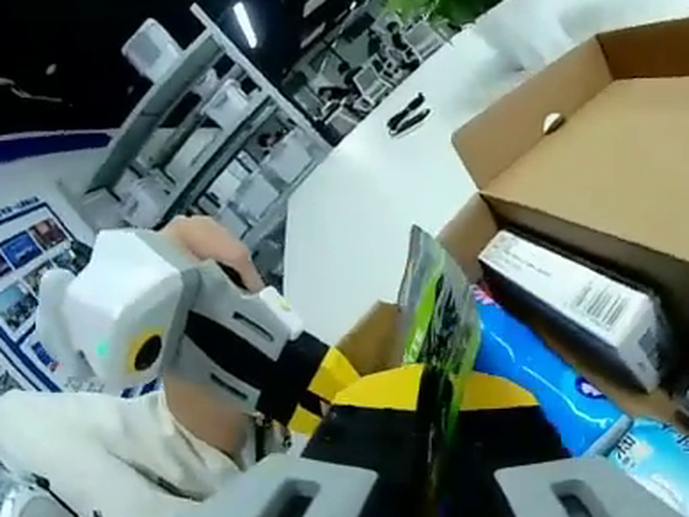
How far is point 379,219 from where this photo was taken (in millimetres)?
589

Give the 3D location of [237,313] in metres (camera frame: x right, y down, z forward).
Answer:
(-0.057, 0.030, 0.191)

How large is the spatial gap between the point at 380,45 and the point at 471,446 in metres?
5.777

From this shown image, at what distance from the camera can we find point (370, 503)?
0.183 feet

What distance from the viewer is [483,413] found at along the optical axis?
0.266 feet

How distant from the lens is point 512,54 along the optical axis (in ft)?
1.764

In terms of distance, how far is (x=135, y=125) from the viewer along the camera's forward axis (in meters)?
2.052

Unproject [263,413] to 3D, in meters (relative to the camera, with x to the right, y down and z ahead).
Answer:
(-0.054, 0.097, 0.218)

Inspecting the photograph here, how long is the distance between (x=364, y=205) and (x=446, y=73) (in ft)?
1.830

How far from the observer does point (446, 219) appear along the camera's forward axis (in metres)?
0.413

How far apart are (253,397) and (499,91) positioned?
0.580m

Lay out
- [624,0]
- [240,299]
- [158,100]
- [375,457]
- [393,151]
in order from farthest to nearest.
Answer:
[158,100], [393,151], [624,0], [240,299], [375,457]

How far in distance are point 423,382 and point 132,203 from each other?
2655 millimetres

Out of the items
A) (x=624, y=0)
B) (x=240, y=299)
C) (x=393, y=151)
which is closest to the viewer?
(x=240, y=299)

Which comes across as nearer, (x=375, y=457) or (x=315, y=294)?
(x=375, y=457)

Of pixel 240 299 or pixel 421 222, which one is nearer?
pixel 240 299

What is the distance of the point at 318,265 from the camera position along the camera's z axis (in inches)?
27.18

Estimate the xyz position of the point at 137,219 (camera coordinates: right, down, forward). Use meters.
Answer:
(-1.444, -0.203, 2.290)

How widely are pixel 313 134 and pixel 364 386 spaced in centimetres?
227.9

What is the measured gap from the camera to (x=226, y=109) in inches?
87.19

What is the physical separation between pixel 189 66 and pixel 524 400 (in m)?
2.573

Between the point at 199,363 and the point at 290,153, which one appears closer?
the point at 199,363

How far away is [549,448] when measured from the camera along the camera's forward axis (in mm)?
63
